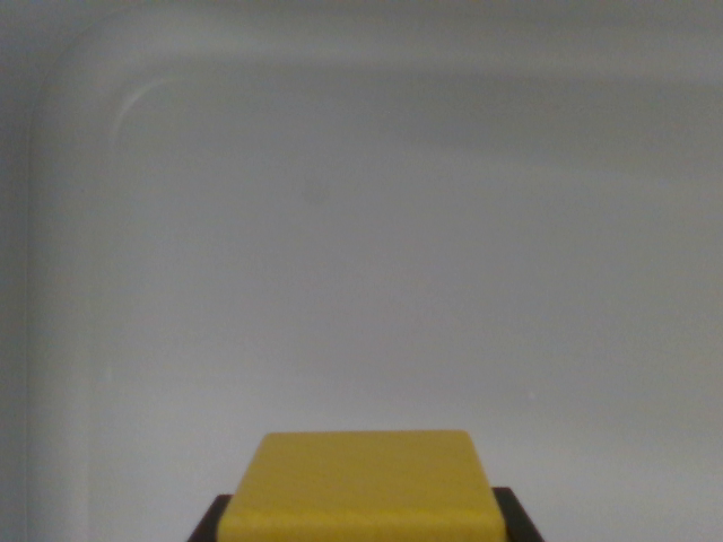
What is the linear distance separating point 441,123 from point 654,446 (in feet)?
0.701

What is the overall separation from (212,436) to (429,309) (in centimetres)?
14.0

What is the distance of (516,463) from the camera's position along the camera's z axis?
388 millimetres

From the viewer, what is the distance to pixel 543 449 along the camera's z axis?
0.387 meters

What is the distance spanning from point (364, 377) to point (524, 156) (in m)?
0.149

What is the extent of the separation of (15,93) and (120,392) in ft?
0.548

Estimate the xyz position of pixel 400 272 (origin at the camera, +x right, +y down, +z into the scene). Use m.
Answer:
(0.019, -0.003, 0.379)

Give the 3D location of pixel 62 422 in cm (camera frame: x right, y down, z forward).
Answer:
(-16.8, 8.0, 38.5)

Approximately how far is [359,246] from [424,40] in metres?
0.114

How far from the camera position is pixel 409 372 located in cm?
38.4

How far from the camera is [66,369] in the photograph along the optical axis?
1.253 ft

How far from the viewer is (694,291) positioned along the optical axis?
37.9 cm

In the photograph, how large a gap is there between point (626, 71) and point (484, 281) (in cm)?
13.3

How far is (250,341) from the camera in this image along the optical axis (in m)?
0.383

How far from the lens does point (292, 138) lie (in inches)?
14.66

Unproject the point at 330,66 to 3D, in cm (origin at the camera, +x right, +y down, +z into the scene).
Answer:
(-1.9, -11.3, 36.8)

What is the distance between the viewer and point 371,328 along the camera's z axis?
382mm

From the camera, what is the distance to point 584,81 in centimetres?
36.8
